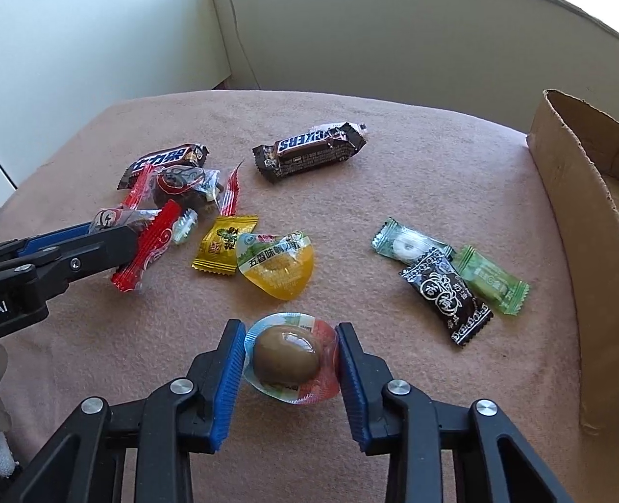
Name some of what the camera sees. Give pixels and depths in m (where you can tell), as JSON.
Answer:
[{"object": "yellow candy", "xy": [225, 245], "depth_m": 0.168}, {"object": "open cardboard box", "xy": [579, 248]}, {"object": "pink cloth", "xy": [382, 199], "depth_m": 0.193}, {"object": "brown egg", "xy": [286, 358], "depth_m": 0.102}, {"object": "yellow egg cup", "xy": [277, 263], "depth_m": 0.153}]

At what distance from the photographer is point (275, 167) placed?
0.21 meters

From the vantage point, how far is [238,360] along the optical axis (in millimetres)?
99

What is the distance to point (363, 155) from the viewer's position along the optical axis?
22.2 cm

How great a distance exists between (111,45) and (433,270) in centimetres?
59.7

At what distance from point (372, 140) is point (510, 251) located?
0.14 metres

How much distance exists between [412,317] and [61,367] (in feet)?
0.68

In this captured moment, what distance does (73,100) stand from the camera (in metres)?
0.34

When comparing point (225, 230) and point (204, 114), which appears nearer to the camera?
point (225, 230)

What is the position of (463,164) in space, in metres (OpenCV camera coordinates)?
(0.121, -0.067, 0.208)

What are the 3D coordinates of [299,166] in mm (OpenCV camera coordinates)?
(-6, -60, 209)

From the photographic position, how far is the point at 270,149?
0.22m

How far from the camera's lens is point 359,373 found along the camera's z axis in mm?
85

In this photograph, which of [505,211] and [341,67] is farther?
[341,67]

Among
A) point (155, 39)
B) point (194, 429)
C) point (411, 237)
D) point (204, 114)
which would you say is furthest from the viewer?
point (155, 39)

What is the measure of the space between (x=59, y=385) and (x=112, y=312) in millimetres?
62

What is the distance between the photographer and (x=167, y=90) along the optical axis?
21.04 inches

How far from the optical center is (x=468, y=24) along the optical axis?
41.7 cm
